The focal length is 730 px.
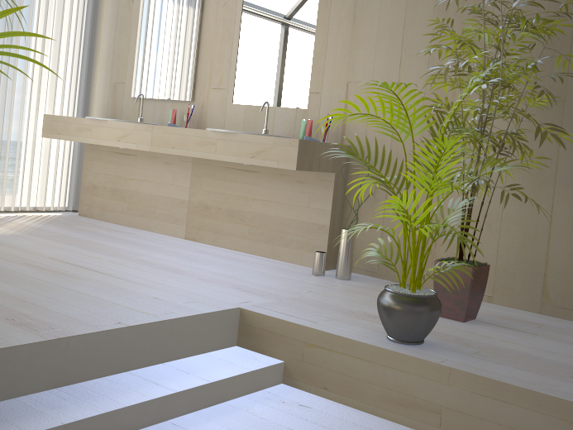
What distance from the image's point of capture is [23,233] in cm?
472

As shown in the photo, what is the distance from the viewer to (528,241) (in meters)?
3.83

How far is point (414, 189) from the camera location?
265cm

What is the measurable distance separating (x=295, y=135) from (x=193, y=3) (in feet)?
4.48

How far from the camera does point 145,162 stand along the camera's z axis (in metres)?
5.44

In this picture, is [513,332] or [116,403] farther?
[513,332]

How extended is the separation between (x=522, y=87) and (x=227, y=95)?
2.12 m

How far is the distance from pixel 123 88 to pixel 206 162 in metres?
1.22

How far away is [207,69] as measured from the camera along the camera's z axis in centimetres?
524

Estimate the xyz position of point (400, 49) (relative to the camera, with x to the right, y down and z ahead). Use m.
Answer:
(0.68, -0.98, 4.28)

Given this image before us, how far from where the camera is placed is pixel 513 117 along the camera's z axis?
3.37m

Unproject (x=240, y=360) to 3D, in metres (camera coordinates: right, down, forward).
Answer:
(-0.19, 0.60, 3.06)

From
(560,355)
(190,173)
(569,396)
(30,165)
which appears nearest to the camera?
(569,396)

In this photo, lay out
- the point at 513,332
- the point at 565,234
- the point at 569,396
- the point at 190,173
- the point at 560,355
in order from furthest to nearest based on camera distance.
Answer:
the point at 190,173
the point at 565,234
the point at 513,332
the point at 560,355
the point at 569,396

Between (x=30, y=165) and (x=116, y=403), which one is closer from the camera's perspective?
(x=116, y=403)

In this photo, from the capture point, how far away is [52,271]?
11.9 ft

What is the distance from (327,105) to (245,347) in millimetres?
1911

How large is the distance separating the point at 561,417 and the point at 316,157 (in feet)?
7.21

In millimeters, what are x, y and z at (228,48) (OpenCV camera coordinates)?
(-407, -1173, 5109)

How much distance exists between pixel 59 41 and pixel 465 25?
10.4 ft

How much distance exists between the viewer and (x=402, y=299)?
9.31 ft

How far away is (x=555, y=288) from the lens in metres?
3.75

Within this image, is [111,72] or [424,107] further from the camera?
[111,72]
